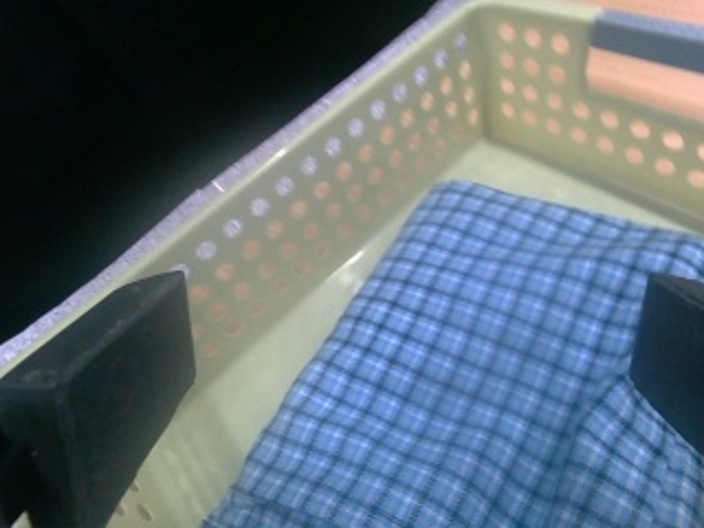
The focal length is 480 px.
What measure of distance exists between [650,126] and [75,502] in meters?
0.242

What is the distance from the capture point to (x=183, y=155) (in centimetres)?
99.3

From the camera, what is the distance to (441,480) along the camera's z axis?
15.0cm

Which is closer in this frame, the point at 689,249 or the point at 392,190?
the point at 689,249

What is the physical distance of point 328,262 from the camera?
25.8 cm

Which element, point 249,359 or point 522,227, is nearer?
point 522,227

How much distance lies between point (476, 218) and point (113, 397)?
0.166 meters

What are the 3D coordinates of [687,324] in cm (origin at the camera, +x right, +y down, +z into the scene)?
(5.7, 1.0, 7.9)

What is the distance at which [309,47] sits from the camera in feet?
3.388

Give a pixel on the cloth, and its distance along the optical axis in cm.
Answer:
(498, 364), 17.1 cm

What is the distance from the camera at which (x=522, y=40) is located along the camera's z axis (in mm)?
233

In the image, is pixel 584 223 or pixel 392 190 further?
pixel 392 190

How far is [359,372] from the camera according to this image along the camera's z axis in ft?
0.587

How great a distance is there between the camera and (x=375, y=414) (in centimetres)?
17.3

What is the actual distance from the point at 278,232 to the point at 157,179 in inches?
33.58

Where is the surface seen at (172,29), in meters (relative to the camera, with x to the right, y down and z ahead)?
(-0.317, -0.415, 0.852)

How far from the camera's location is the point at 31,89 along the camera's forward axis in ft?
2.529

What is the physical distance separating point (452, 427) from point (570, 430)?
0.039 m
